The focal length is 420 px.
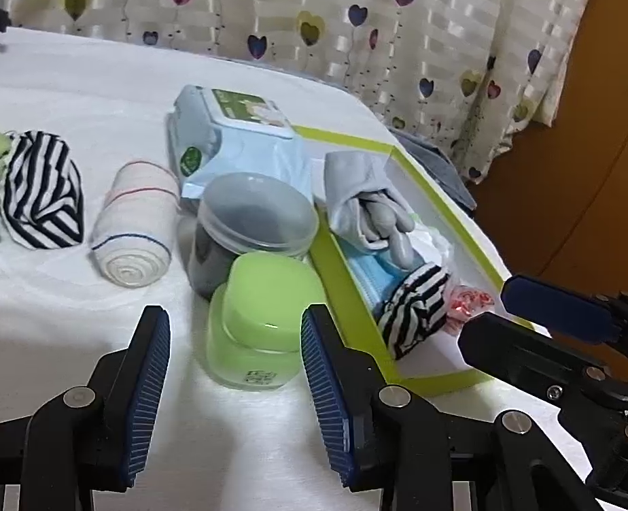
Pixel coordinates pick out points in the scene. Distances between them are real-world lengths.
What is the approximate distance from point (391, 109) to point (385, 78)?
0.09 metres

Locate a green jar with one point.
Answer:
[264, 324]

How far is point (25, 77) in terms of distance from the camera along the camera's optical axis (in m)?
0.35

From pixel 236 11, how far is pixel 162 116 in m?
0.44

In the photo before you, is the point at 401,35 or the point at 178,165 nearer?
the point at 178,165

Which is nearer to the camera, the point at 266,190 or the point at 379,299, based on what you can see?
the point at 266,190

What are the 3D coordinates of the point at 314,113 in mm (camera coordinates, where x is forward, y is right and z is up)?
(542, 4, 189)

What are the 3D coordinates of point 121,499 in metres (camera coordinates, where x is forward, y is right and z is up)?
(0.146, -0.076, -0.109)

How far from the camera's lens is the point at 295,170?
299 millimetres

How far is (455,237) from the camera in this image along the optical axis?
379mm

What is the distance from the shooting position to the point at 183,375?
20.4 centimetres

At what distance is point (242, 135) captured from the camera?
27.8 centimetres

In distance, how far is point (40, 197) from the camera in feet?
0.68

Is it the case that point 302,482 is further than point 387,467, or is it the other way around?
point 302,482

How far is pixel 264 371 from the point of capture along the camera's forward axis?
19.6 centimetres

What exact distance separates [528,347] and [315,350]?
0.224ft

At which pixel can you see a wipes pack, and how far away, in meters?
[234, 134], 0.274 meters

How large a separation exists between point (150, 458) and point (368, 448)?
0.13m

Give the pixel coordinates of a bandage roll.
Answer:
(132,233)

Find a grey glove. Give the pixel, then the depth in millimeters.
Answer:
(363, 202), 281 millimeters

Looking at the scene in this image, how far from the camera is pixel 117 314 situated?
8.41 inches
